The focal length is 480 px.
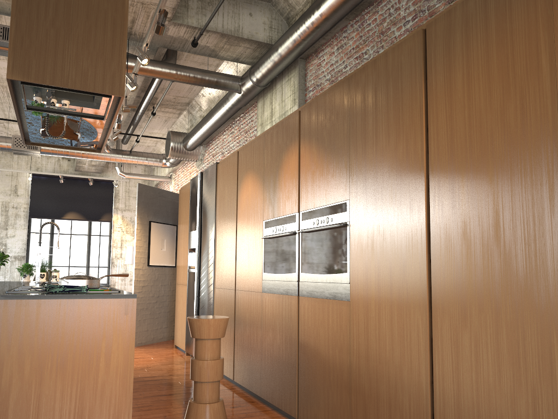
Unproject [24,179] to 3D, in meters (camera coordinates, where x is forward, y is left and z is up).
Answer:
(15.12, 7.98, 1.43)

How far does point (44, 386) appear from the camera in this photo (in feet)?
8.88

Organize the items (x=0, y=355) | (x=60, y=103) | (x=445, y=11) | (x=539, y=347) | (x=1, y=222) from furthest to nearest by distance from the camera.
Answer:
(x=1, y=222), (x=60, y=103), (x=445, y=11), (x=0, y=355), (x=539, y=347)

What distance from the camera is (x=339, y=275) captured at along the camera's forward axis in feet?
12.8

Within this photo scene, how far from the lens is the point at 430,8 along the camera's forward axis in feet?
14.5

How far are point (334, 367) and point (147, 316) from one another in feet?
20.9

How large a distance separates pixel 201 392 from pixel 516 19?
152 inches

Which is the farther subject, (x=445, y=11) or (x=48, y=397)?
(x=445, y=11)

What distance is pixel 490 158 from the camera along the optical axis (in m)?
2.58

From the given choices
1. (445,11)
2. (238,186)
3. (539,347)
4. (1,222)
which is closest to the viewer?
(539,347)

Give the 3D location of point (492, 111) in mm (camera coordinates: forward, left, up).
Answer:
(2590, -1144, 608)

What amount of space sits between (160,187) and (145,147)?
1539mm

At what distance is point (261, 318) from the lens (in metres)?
5.30

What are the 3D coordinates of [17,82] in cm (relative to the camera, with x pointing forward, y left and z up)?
(295, 160, 87)

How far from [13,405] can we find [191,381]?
3.80 meters

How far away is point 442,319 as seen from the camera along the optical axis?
112 inches

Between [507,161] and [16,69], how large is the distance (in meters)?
2.81

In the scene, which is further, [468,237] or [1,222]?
[1,222]

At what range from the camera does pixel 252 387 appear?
215 inches

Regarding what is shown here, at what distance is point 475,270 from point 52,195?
15.3 m

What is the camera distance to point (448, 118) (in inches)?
113

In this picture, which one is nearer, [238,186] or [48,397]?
[48,397]

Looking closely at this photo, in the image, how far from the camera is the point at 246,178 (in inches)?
236
